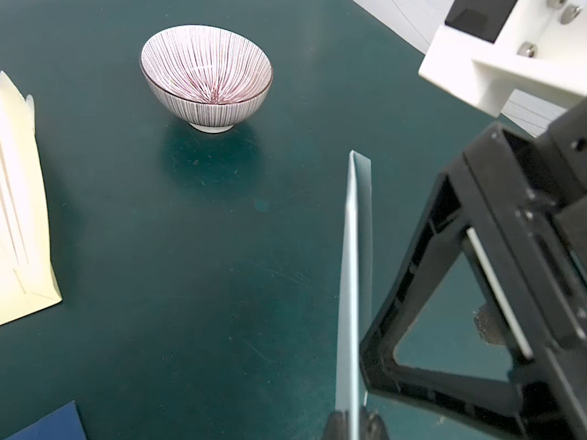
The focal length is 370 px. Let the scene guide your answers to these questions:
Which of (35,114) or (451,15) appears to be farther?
(35,114)

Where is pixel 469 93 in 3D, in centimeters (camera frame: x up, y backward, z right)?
(4.5, -13.4, 6.7)

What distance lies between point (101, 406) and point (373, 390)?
18.0cm

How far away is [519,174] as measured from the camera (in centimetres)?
8.3

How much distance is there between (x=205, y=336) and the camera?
27.2cm

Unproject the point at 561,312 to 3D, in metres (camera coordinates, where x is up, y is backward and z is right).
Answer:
(-0.019, -0.072, 0.058)

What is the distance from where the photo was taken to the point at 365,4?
2.182ft

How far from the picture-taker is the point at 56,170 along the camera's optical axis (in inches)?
13.37

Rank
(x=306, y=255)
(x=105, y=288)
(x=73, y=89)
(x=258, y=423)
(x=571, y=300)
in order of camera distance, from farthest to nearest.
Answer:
(x=73, y=89)
(x=306, y=255)
(x=105, y=288)
(x=258, y=423)
(x=571, y=300)

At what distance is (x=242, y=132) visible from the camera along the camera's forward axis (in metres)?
0.395

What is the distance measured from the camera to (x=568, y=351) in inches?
2.85

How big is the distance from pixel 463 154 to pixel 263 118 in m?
0.339

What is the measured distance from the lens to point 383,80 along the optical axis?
0.495 m

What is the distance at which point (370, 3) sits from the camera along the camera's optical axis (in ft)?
2.152

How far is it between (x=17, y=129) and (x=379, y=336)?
13.50 inches

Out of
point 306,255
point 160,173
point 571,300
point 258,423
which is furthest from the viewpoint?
point 160,173

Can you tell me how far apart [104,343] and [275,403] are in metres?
0.114

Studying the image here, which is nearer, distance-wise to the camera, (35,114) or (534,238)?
(534,238)

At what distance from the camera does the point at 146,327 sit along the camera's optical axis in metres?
0.272

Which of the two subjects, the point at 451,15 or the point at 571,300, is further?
the point at 451,15

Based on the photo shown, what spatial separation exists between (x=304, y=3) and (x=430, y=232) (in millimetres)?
568

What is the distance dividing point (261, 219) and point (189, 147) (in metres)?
0.100

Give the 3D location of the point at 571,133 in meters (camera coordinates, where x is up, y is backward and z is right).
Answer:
(0.020, -0.081, 0.068)
